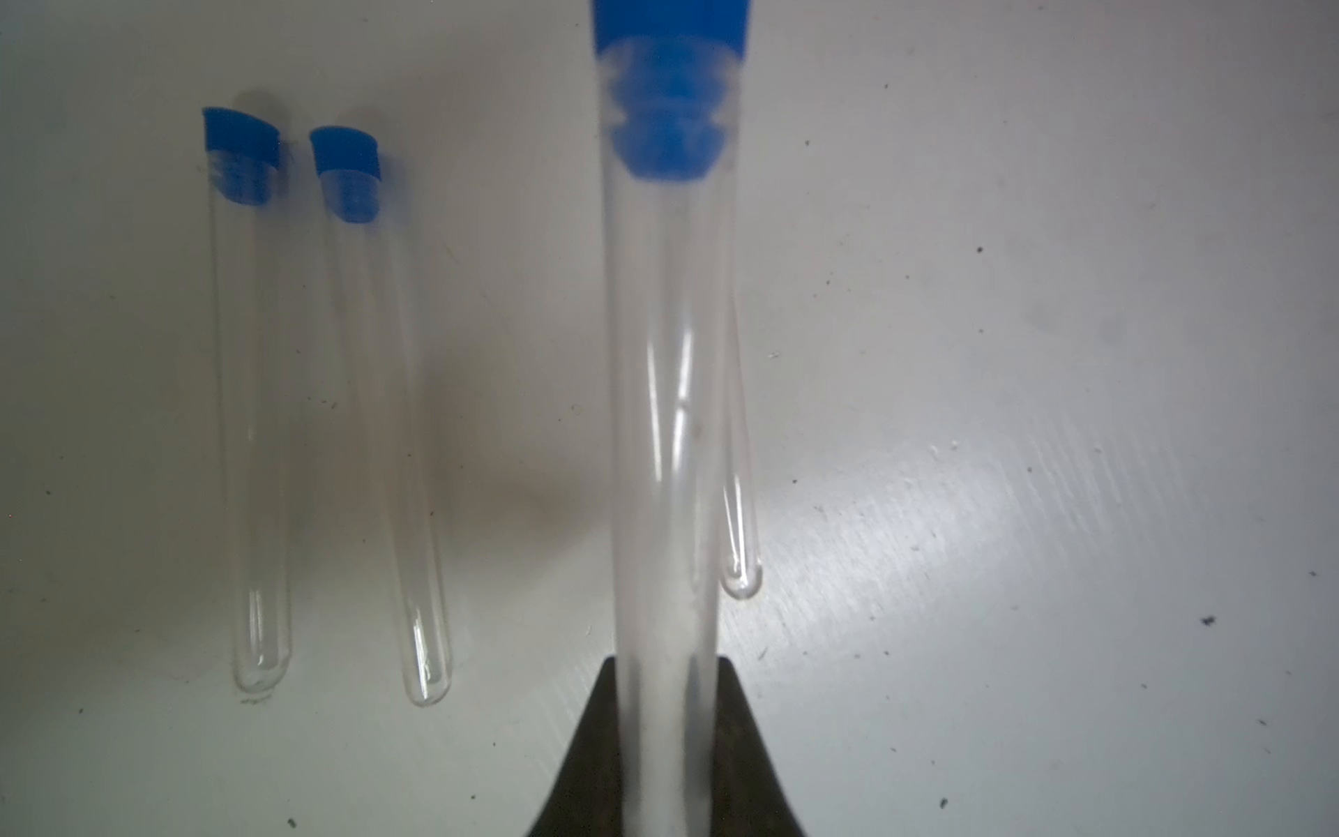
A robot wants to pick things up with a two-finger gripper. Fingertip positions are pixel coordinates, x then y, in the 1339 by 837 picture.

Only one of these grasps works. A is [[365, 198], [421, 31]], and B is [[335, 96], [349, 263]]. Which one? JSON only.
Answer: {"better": "B", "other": "finger_hits_object"}

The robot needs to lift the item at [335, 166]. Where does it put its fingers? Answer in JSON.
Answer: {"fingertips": [[346, 251], [368, 107]]}

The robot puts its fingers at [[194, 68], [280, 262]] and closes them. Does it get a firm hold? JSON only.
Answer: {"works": true}

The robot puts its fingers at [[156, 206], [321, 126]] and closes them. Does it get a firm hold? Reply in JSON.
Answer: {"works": false, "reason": "slips"}

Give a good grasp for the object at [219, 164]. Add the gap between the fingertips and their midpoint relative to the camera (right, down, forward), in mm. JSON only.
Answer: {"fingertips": [[224, 39], [271, 281]], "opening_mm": 64, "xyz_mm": [-123, -70, 137]}

